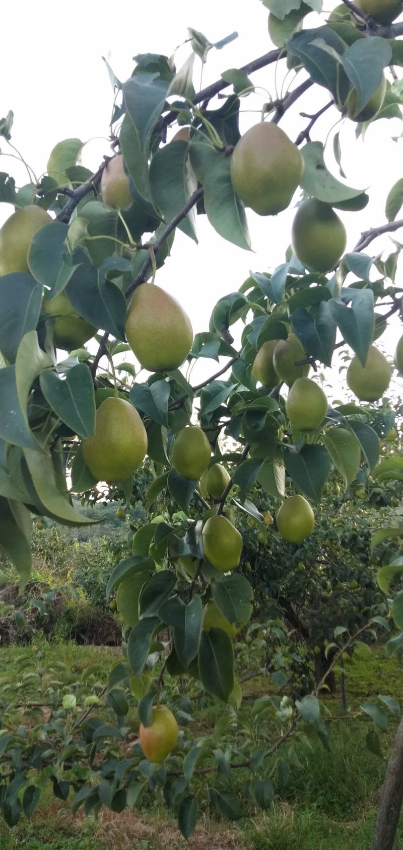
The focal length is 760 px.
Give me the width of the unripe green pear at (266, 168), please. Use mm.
67 mm.
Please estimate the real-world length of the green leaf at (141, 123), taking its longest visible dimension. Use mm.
106 mm.
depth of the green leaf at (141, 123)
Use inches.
24.6 in.
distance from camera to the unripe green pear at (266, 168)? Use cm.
69.9 cm.
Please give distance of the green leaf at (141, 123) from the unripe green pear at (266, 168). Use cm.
13.1 cm.
